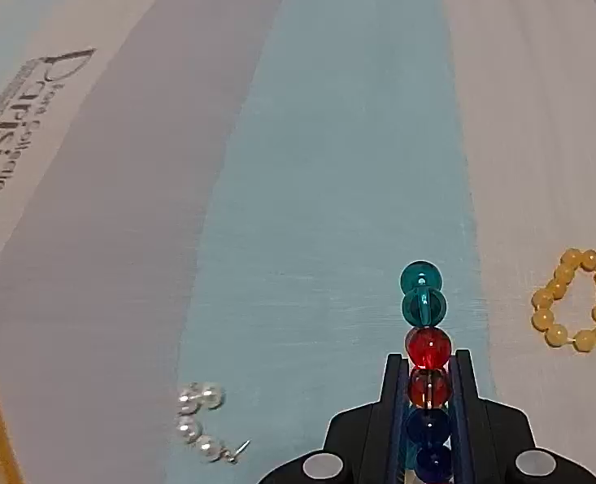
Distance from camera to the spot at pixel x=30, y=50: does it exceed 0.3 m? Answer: Yes
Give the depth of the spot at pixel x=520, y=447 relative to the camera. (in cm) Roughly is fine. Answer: The spot at pixel x=520, y=447 appears at a camera distance of 7 cm.
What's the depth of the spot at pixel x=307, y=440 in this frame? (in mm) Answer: Along the camera's viewing axis, the spot at pixel x=307, y=440 is 201 mm out.
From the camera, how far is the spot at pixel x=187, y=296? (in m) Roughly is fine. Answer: The spot at pixel x=187, y=296 lies at roughly 0.25 m from the camera.
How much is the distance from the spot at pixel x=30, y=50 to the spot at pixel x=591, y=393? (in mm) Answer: The distance from the spot at pixel x=30, y=50 to the spot at pixel x=591, y=393 is 583 mm.
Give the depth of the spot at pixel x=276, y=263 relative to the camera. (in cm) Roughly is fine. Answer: The camera sees the spot at pixel x=276, y=263 at a depth of 25 cm.
